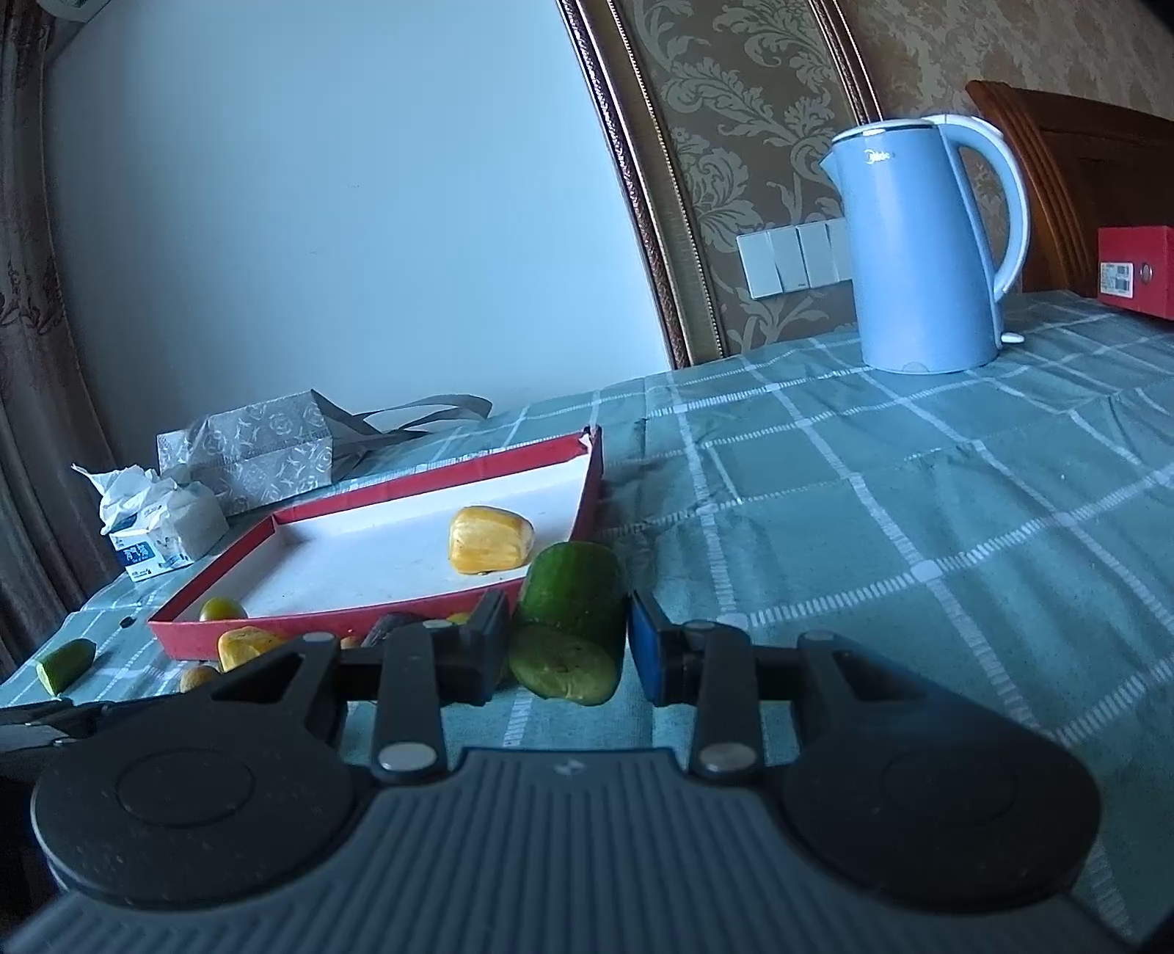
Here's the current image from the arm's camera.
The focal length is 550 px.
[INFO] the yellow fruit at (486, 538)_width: 50 millimetres
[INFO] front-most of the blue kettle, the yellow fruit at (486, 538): The yellow fruit
